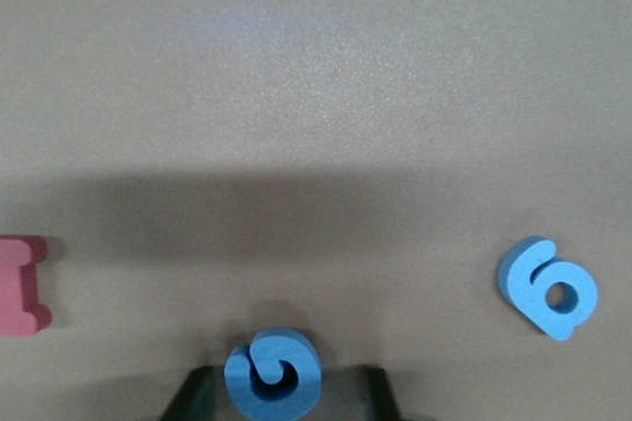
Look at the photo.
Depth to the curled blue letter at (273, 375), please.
About 14.8 cm
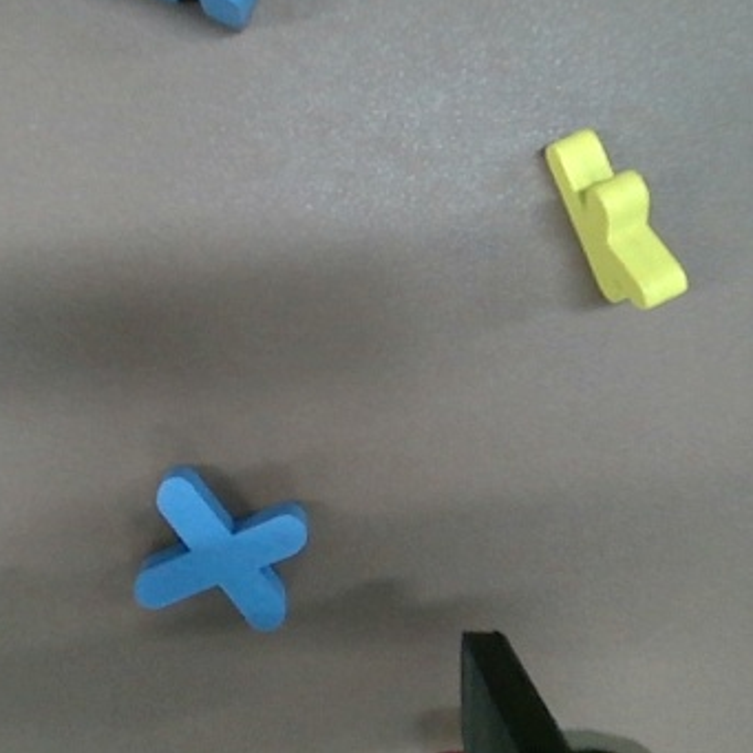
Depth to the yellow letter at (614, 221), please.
About 15.3 cm
